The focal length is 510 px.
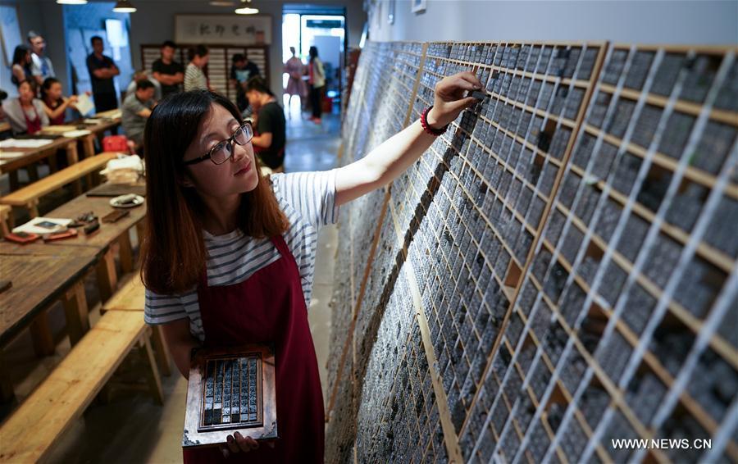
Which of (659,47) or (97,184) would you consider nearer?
(659,47)

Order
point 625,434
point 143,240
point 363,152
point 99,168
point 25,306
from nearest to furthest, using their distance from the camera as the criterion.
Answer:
point 625,434 → point 143,240 → point 25,306 → point 363,152 → point 99,168

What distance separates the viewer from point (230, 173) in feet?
4.86

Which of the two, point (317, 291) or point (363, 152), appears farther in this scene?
point (317, 291)

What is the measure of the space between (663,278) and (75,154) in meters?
7.76

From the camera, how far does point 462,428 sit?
0.85 meters

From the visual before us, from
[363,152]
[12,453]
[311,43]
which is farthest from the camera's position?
[311,43]

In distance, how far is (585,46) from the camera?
71cm

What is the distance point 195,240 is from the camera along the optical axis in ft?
4.87

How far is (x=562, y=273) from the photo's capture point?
2.14ft

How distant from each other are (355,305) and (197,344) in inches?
35.6

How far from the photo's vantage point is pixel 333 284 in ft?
15.4

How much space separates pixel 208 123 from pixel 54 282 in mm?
1924

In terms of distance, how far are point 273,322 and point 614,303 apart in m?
1.29

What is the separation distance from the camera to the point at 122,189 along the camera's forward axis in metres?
4.61

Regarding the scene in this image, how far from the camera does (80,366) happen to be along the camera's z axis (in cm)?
265

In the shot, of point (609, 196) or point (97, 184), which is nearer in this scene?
point (609, 196)

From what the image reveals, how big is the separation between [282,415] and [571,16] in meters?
1.49

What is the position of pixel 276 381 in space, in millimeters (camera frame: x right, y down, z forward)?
(-296, 479, 1648)

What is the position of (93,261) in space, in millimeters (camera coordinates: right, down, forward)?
(-1686, 183, 3145)

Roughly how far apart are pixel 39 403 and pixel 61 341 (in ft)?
5.74

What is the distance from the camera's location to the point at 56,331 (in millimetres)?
4027

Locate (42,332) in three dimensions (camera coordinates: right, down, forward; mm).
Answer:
(-2281, 701, 3592)
